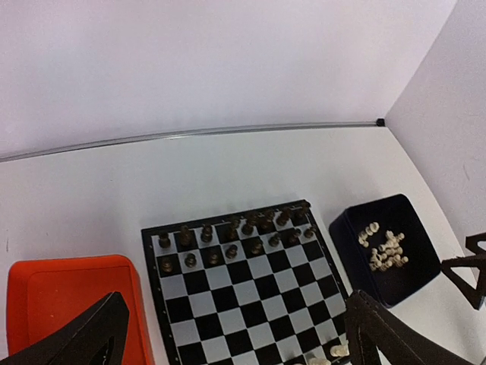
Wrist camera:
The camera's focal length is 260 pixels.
The lateral move that lines the hand up with the orange tray near <49, 292> is 26.9 cm left.
With respect to the fingers, the dark blue tray near <392, 285> is located on the right.
With the gripper as reference, the board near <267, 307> sits to the right.
